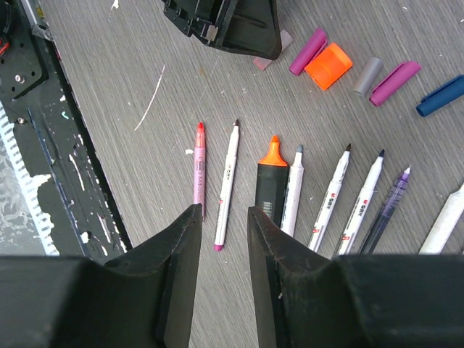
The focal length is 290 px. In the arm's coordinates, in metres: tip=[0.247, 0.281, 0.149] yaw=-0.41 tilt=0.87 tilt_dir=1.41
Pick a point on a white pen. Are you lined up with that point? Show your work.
White pen: at (230, 159)
Where the gripper would land if lowered straight down: (263, 191)
Gap right in the picture ≈ -0.034 m
Gap up in the picture ≈ 0.030 m
Picture right, in the arm's axes = (cos(yaw), sin(yaw)) = (cos(-0.41), sin(-0.41)) = (0.917, -0.399)
Picture up, in the arm's axes = (-sin(yaw), cos(yaw)) = (0.399, 0.917)
Move = gap right × picture right + gap up × picture up = -0.034 × (0.917, -0.399) + 0.030 × (0.399, 0.917) = (-0.019, 0.041) m
Target = tip + move = (0.247, 0.281) + (-0.019, 0.041) = (0.228, 0.322) m
Length of the move = √((-0.019)² + 0.041²) = 0.045 m
Lined up (within 0.02 m)? 0.045 ≥ 0.02, so no
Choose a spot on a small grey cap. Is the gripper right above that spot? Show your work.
Small grey cap: at (373, 68)
Where the gripper would land if lowered straight down: (263, 191)
Gap right in the picture ≈ 0.091 m
Gap up in the picture ≈ 0.104 m
Picture right, in the arm's axes = (cos(yaw), sin(yaw)) = (cos(-0.41), sin(-0.41)) = (0.917, -0.399)
Picture up, in the arm's axes = (-sin(yaw), cos(yaw)) = (0.399, 0.917)
Move = gap right × picture right + gap up × picture up = 0.091 × (0.917, -0.399) + 0.104 × (0.399, 0.917) = (0.125, 0.059) m
Target = tip + move = (0.247, 0.281) + (0.125, 0.059) = (0.372, 0.340) m
Length of the move = √(0.125² + 0.059²) = 0.138 m
Lined up (within 0.02 m)? 0.138 ≥ 0.02, so no
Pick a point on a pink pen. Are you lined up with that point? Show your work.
Pink pen: at (200, 145)
Where the gripper would land if lowered straight down: (263, 191)
Gap right in the picture ≈ -0.066 m
Gap up in the picture ≈ 0.044 m
Picture right, in the arm's axes = (cos(yaw), sin(yaw)) = (cos(-0.41), sin(-0.41)) = (0.917, -0.399)
Picture up, in the arm's axes = (-sin(yaw), cos(yaw)) = (0.399, 0.917)
Move = gap right × picture right + gap up × picture up = -0.066 × (0.917, -0.399) + 0.044 × (0.399, 0.917) = (-0.043, 0.067) m
Target = tip + move = (0.247, 0.281) + (-0.043, 0.067) = (0.204, 0.348) m
Length of the move = √((-0.043)² + 0.067²) = 0.080 m
Lined up (within 0.02 m)? 0.080 ≥ 0.02, so no
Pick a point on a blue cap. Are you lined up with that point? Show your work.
Blue cap: at (452, 90)
Where the gripper would land if lowered straight down: (263, 191)
Gap right in the picture ≈ 0.148 m
Gap up in the picture ≈ 0.082 m
Picture right, in the arm's axes = (cos(yaw), sin(yaw)) = (cos(-0.41), sin(-0.41)) = (0.917, -0.399)
Picture up, in the arm's axes = (-sin(yaw), cos(yaw)) = (0.399, 0.917)
Move = gap right × picture right + gap up × picture up = 0.148 × (0.917, -0.399) + 0.082 × (0.399, 0.917) = (0.168, 0.016) m
Target = tip + move = (0.247, 0.281) + (0.168, 0.016) = (0.415, 0.297) m
Length of the move = √(0.168² + 0.016²) = 0.169 m
Lined up (within 0.02 m)? 0.169 ≥ 0.02, so no
